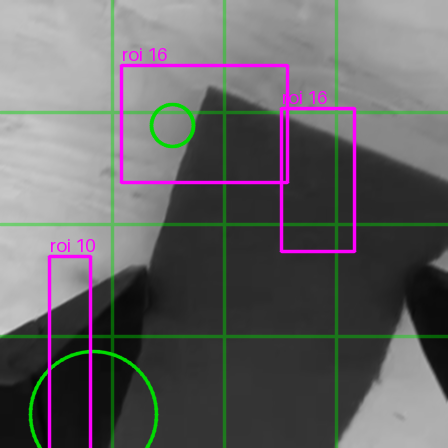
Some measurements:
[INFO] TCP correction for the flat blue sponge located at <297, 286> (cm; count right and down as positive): [0.5, 0.0]
